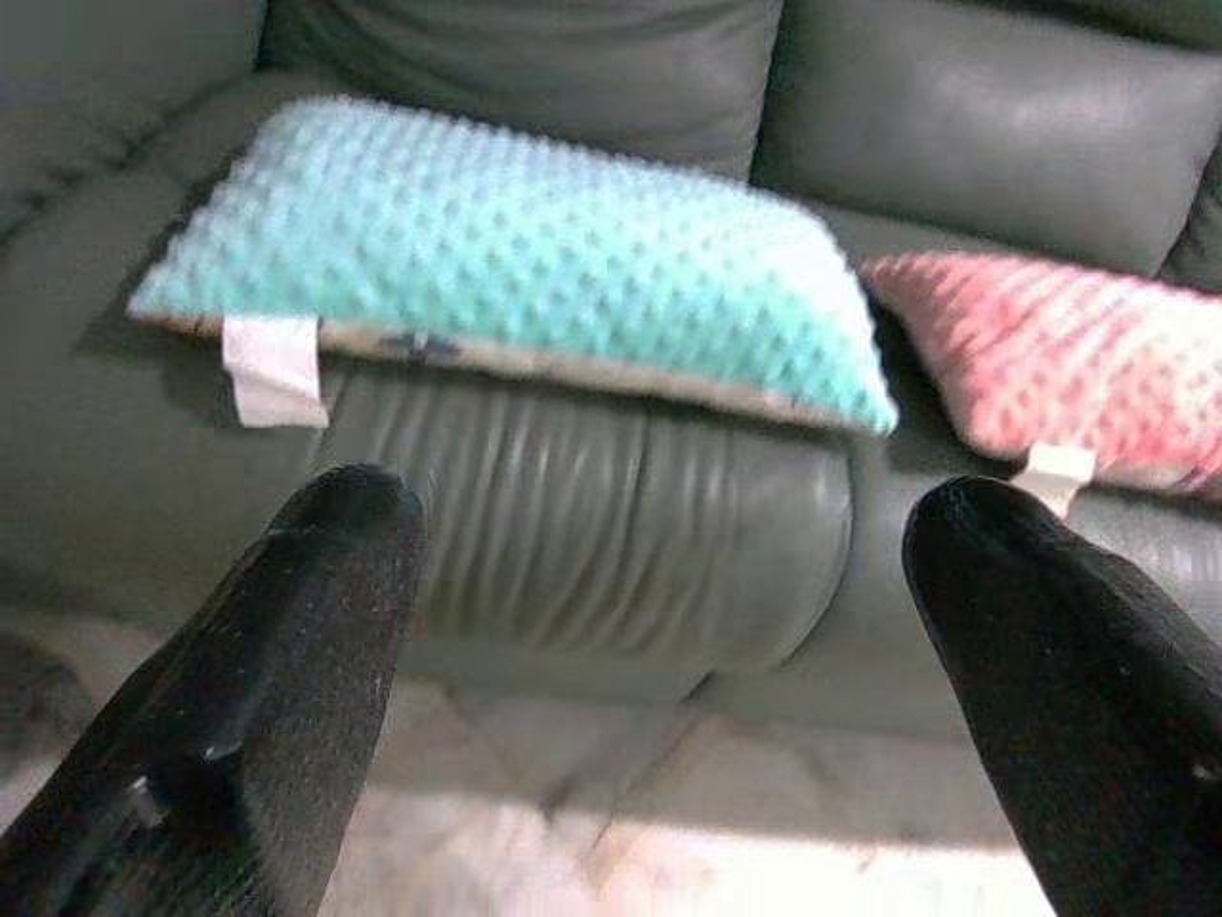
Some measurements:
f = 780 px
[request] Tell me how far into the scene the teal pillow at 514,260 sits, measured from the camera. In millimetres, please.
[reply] about 429 millimetres
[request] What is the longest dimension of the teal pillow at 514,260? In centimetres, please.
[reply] about 39.9 centimetres
